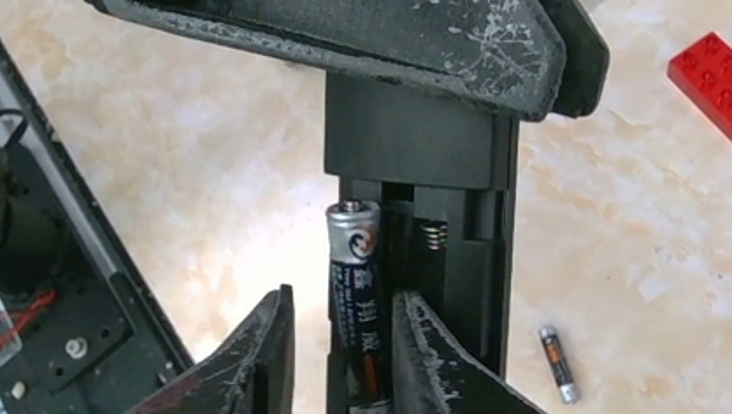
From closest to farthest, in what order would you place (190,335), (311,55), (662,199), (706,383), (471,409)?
(471,409) < (311,55) < (706,383) < (662,199) < (190,335)

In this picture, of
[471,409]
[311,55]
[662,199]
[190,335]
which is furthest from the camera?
[190,335]

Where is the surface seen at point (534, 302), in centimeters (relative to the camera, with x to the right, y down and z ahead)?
(9.9, 5.6, 44.5)

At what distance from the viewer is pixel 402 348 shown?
129mm

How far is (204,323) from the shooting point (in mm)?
500

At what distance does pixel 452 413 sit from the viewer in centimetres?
8.7

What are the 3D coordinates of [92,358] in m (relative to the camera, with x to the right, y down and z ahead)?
(-0.181, 0.101, 0.502)

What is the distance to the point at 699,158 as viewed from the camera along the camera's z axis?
1.465ft

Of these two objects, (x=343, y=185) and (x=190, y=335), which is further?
(x=190, y=335)

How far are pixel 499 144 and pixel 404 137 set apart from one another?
0.056 ft

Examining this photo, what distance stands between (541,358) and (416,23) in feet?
1.124

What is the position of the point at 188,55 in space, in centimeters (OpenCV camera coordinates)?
(-13.6, -11.6, 58.1)

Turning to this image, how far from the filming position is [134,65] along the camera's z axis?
0.592 meters

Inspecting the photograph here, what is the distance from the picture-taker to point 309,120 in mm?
531

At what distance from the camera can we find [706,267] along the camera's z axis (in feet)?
1.394

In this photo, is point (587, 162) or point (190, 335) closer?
point (587, 162)

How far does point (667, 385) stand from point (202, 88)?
37.3 centimetres

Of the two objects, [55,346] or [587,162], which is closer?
[587,162]

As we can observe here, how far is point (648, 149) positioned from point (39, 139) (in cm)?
44.3

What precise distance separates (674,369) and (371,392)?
0.318 metres

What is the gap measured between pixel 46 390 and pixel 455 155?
458 millimetres

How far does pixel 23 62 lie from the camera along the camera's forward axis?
2.058 feet

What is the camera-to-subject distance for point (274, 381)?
0.111 meters
